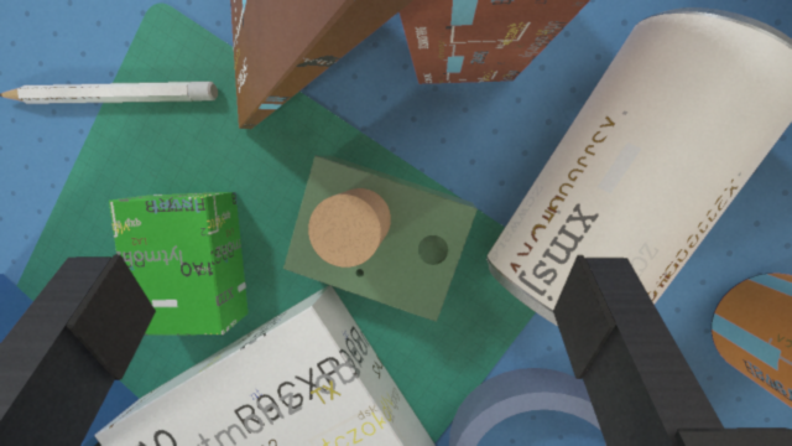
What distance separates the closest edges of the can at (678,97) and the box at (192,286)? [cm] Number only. 13.1
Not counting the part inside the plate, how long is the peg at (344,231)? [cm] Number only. 3.3
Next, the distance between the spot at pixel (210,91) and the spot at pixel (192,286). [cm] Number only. 9.9
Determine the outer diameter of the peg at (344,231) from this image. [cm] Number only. 2.8
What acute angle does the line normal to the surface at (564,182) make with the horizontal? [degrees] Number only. 32
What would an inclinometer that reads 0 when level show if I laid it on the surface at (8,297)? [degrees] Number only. 90
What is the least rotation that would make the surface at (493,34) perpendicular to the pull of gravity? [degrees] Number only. 90
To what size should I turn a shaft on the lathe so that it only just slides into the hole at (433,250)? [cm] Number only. 1.4
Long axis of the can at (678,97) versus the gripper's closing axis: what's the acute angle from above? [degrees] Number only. 60
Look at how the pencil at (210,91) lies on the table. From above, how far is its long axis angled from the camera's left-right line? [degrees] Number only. 0
